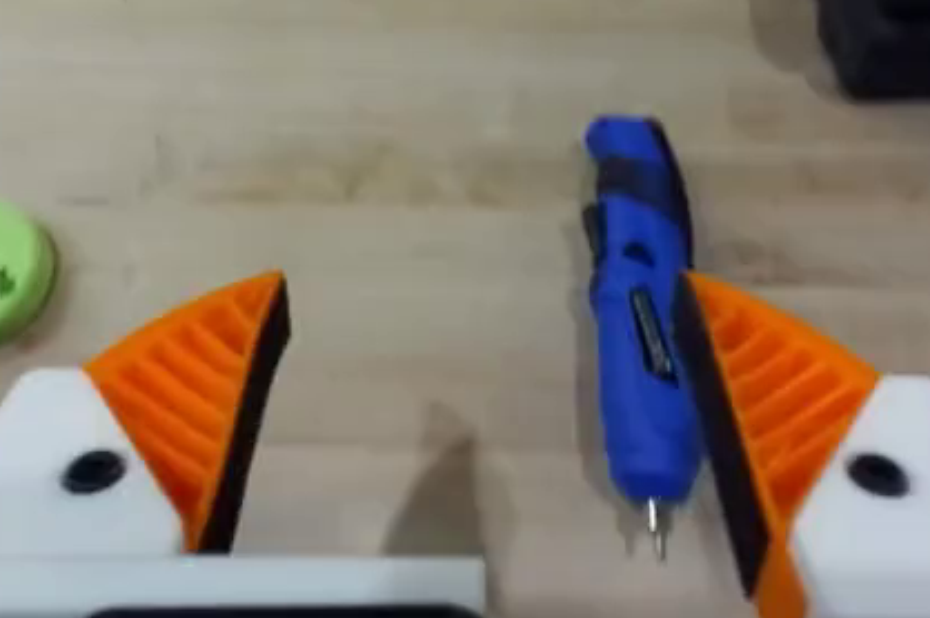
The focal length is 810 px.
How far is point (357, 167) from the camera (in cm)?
46.7
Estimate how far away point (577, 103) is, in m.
0.484
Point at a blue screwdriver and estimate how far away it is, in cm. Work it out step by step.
Location: (635, 214)
Edge pixels: (632, 119), (653, 541)
Size in pixels = √((653 − 632)² + (541 − 119)²) = 423 px
Physical size ≈ 21.0 cm
Depth = focal length × physical size / size in pixels = 810 × 21.0 / 423 = 40.2 cm
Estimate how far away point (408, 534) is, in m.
0.375
